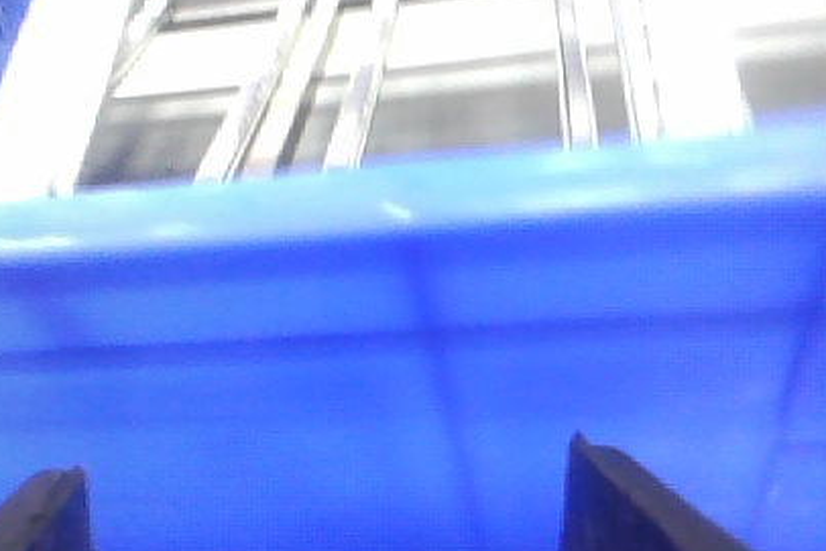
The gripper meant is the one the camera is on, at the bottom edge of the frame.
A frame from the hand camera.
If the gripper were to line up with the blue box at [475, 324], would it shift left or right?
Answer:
right
